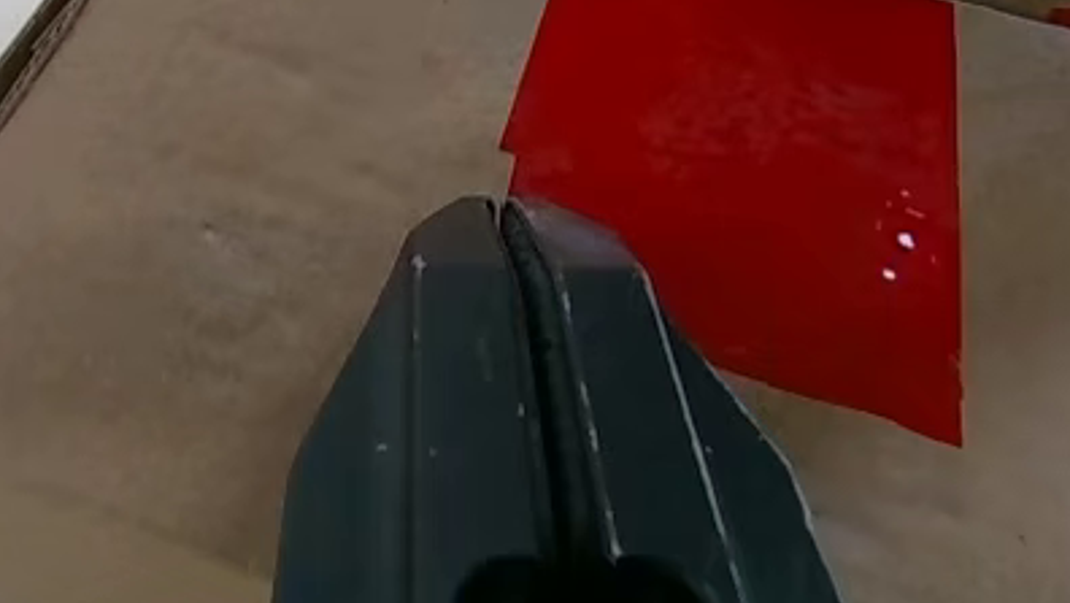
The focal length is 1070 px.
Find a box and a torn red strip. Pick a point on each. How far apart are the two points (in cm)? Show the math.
Box: pixel (63, 374), depth ≈ 9.5 cm
Torn red strip: pixel (736, 109), depth ≈ 11.5 cm
Offset in the image plane ≈ 7.1 cm
Depth offset = 11.5 − 9.5 = 2.0 cm
Total distance = √(offset in the image plane² + depth offset²) = √(7.1² + 2.0²) = 7.4 cm
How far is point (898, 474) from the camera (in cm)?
9.5
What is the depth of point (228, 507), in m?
0.088
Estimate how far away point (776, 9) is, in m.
0.124
